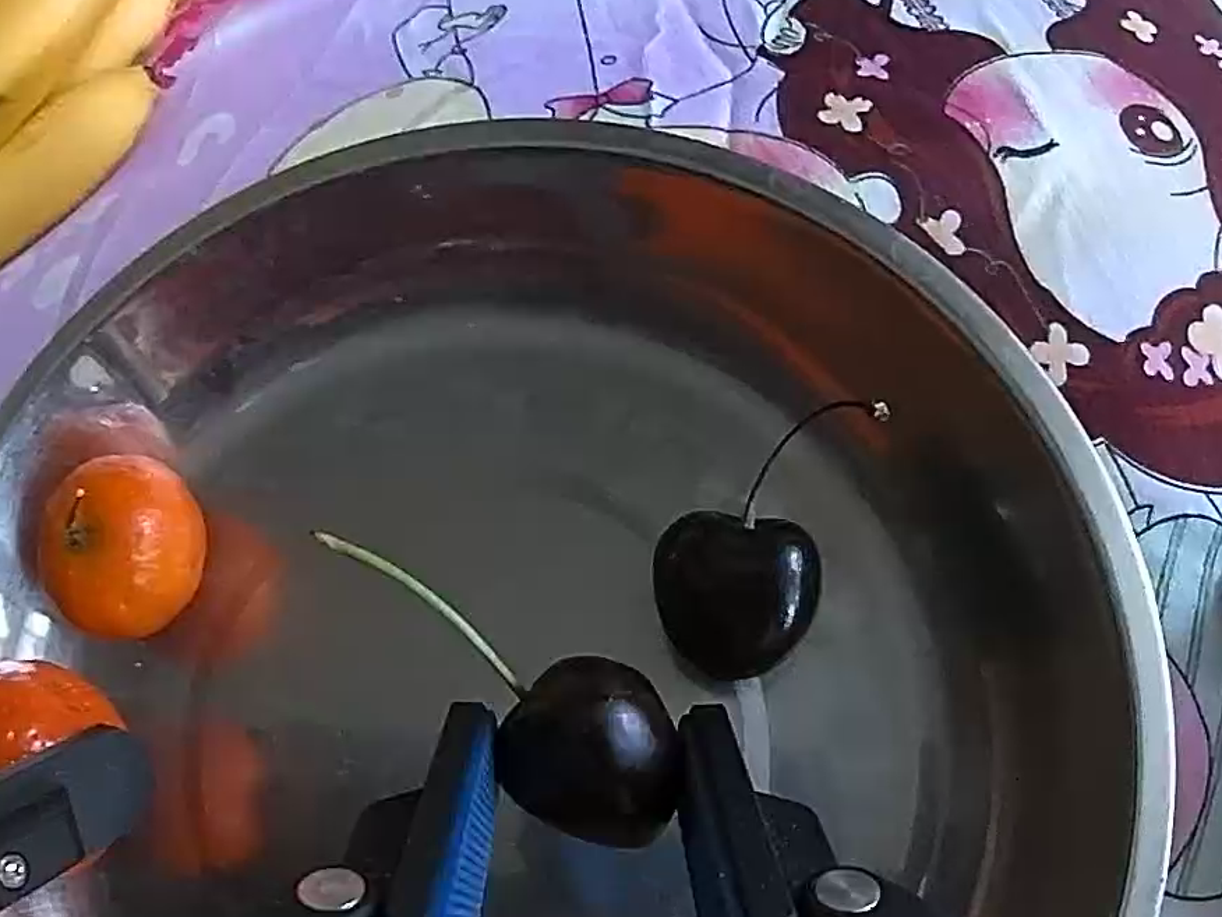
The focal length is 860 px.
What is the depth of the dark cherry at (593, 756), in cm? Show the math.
Actual span ~ 2.4 cm
Edges: (555, 826), (641, 672)
Span in pixels = sqrt((641 - 555)**2 + (826 - 672)**2) = 176 px
Depth = focal length * actual span / span in pixels = 860 * 2.4 / 176 = 11.7 cm
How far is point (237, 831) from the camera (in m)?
0.150
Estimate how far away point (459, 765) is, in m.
0.104
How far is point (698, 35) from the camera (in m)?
0.203
